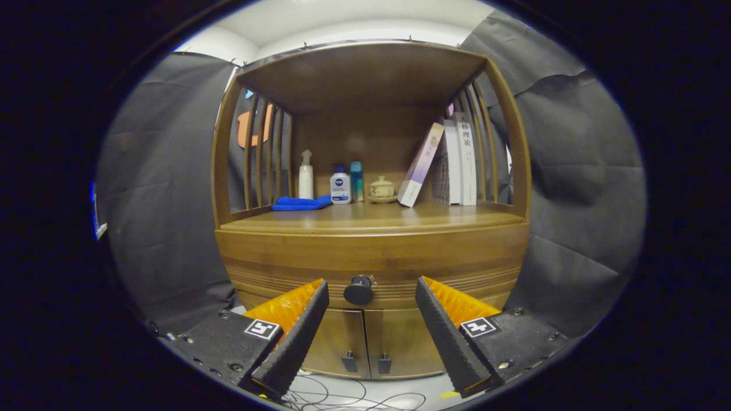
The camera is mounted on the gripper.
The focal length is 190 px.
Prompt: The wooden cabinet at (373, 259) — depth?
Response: approx. 237mm

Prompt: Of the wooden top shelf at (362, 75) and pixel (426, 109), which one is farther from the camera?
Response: pixel (426, 109)

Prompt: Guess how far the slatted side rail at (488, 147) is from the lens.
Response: approx. 303mm

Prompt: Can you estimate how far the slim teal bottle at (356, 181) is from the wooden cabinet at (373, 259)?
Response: approx. 364mm

